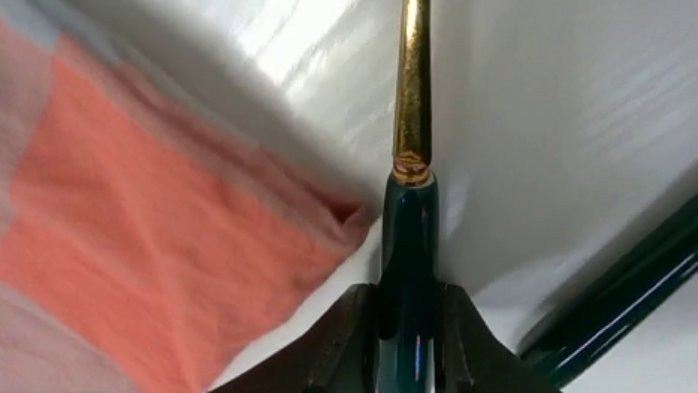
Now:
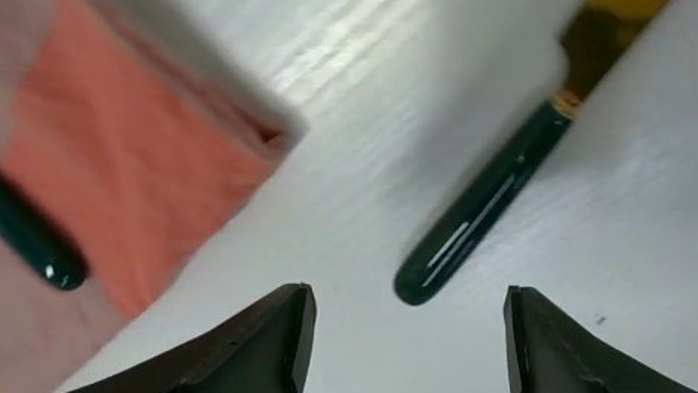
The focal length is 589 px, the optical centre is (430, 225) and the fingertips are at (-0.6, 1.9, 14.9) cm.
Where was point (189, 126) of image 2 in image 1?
[243, 214]
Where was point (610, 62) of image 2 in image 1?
out of view
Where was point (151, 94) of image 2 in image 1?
[192, 177]
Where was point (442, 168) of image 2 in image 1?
[574, 244]
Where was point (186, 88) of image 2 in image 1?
[235, 167]
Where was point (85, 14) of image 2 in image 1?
[92, 80]
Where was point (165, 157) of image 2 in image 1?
[213, 251]
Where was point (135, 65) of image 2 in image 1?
[166, 140]
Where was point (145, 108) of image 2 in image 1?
[184, 194]
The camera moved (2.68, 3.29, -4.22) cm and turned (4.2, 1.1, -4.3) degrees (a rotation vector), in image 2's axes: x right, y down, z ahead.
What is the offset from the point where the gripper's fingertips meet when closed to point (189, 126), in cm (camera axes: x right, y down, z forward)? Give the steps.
Same point in image 1: (243, 214)
Lens distortion: small
Corrected for the turn = (243, 214) rotated by (-4.2, -1.1, 4.3) degrees = (230, 243)
Disparity in y = 243 − 126 = 117 px
Pixels from centre = 243 − 225 = 18 px
Depth = (focal length × move down − pixels from centre × move ahead) / disparity = (589 × 3.29 − 18 × (-4.22)) / 117 = (1937.81 − (-75.96)) / 117 = 2013.77 / 117 = 17.2 cm
Right of the camera = (x − centre x) × depth / focal length = (189 − 430) × 17.2 / 589 = -7.0 cm
Down from the camera = (y − centre y) × depth / focal length = (126 − 225) × 17.2 / 589 = -2.9 cm
From the fingertips = (right, down, depth) − fingertips = (-7.0, -2.9, 17.2) − (-0.6, 1.9, 14.9) = (-6.4, -4.8, 2.3) cm
Between the fingers? no
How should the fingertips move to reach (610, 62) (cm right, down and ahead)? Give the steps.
Same point in image 1: out of view, so can't triangulate
Depth by eye ≈ 14.4 cm
Right of the camera = (x − centre x) × depth / focal length = (610 − 430) × 14.4 / 589 = 4.4 cm
Down from the camera = (y − centre y) × depth / focal length = (62 − 225) × 14.4 / 589 = -4.0 cm
From the fingertips = (right, down, depth) − fingertips = (4.4, -4.0, 14.4) − (-0.6, 1.9, 14.9) = (5.0, -5.9, -0.5) cm
Between the fingers? no
